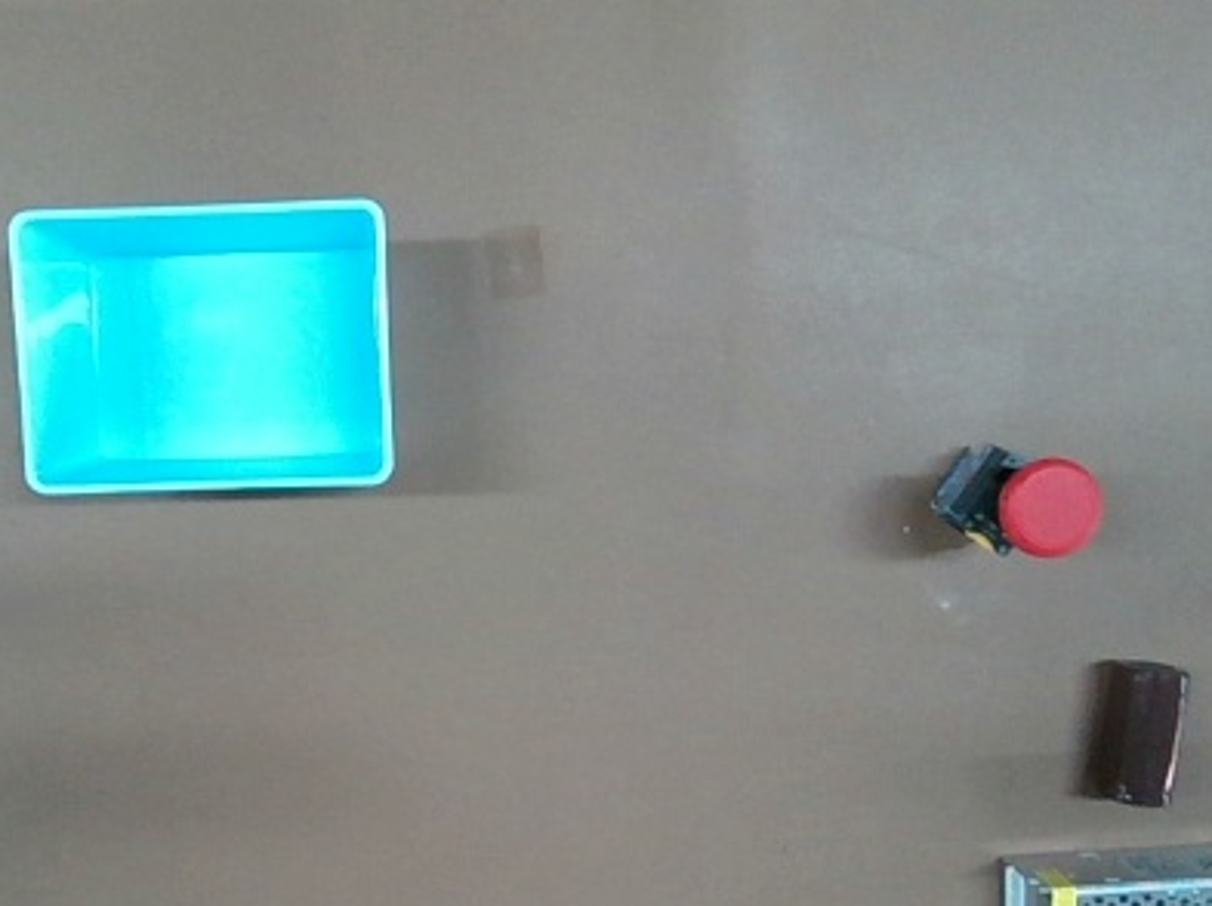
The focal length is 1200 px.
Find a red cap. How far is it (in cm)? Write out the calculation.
Location: (1053, 500)
Endpoints: (1000, 508), (1102, 508)
Size in pixels = 1102 - 1000 = 102 px
Physical size ≈ 3.9 cm
Depth = focal length · physical size / size in pixels = 1200 · 3.9 / 102 = 45.9 cm
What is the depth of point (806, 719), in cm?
54.3
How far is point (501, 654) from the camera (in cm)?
54.1
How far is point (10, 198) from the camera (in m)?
0.518
